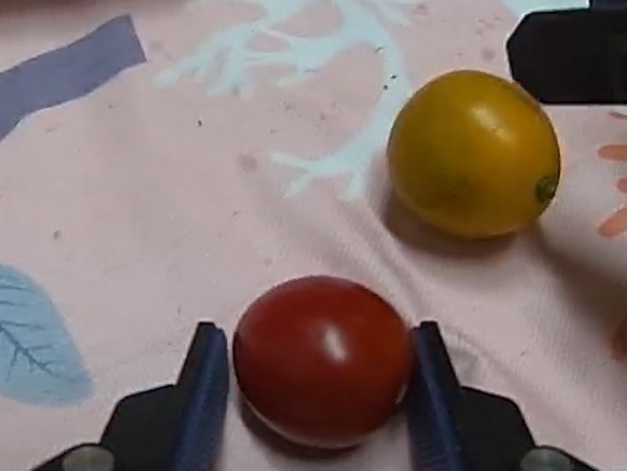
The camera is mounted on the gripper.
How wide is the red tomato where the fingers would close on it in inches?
1.2

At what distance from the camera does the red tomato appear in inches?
4.1

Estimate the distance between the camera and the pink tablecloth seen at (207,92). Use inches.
6.8

